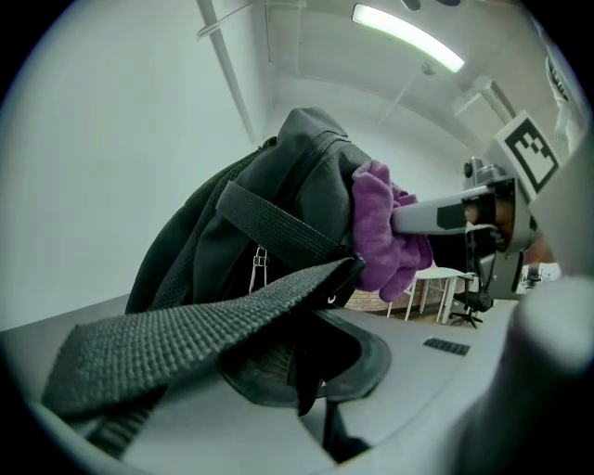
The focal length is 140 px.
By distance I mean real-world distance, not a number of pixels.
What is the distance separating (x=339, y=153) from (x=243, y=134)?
1.56 m

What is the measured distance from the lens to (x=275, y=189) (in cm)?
9.1

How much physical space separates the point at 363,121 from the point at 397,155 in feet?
2.46

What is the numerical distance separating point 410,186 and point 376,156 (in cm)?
71.2

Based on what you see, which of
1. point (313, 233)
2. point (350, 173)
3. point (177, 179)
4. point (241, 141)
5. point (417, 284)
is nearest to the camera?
point (313, 233)

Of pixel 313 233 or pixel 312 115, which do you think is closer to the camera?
pixel 313 233

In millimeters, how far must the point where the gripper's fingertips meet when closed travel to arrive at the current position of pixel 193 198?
151

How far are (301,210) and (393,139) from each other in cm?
271.4

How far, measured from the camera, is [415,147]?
178.1cm

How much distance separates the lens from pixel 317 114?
129 millimetres

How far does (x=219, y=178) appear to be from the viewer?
13.6cm

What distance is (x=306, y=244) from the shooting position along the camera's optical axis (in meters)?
0.09

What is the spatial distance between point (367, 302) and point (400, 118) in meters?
3.04

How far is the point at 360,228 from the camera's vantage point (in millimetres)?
110

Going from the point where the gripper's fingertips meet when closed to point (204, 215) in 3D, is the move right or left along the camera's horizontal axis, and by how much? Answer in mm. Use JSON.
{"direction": "left", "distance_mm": 89}

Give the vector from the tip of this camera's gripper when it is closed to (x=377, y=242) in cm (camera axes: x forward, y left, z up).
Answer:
(0.2, -6.2, 4.4)

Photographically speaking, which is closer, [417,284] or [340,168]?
[340,168]

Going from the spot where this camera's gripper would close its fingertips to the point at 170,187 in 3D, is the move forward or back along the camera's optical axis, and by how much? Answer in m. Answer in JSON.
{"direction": "forward", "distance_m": 0.387}

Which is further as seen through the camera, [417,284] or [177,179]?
[417,284]

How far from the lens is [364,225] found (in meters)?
0.11

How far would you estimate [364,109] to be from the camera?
1711 millimetres

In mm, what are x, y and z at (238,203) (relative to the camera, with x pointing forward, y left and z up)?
(90, 39, 19)

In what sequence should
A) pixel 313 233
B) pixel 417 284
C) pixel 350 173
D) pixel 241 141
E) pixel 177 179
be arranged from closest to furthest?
pixel 313 233 < pixel 350 173 < pixel 177 179 < pixel 241 141 < pixel 417 284

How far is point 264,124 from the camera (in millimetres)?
1623

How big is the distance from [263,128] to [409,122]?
2.50 m

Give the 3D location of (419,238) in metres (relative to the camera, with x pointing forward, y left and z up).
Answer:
(0.117, -0.125, -0.007)

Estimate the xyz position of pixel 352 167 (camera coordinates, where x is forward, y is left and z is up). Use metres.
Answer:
(0.108, -0.047, 0.055)
